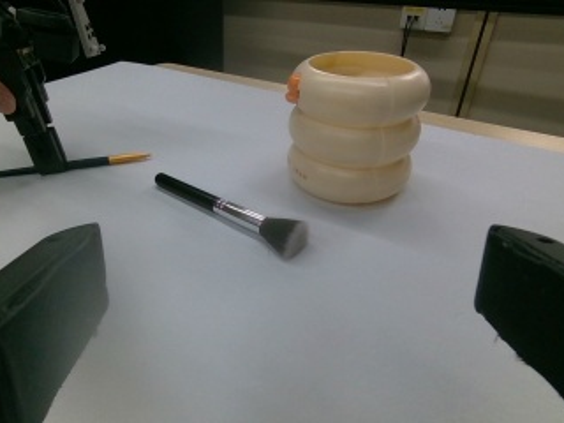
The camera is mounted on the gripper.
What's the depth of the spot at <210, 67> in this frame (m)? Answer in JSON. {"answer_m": 1.431}
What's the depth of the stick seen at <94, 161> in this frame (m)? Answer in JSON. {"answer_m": 0.352}
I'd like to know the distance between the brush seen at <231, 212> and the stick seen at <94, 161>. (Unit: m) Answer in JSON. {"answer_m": 0.165}
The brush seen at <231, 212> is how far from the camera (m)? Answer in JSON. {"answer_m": 0.282}
